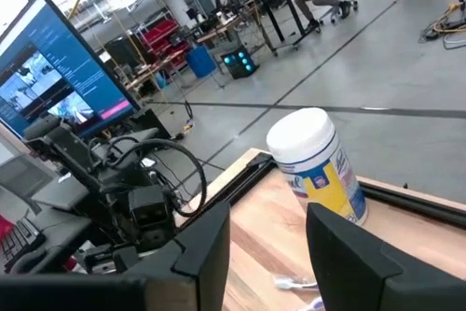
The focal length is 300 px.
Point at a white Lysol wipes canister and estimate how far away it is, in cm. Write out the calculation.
Pixel: (307, 150)
Opposite edges: (290, 186), (347, 157)
Size in pixels = √((347 - 290)² + (186 - 157)²) = 64 px
Actual size ≈ 10.1 cm
Depth = focal length · actual size / size in pixels = 300 · 10.1 / 64 = 47.3 cm
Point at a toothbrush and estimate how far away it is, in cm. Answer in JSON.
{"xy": [315, 305], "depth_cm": 45.5}
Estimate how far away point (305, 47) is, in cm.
479.7
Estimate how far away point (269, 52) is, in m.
5.584
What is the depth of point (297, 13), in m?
5.078
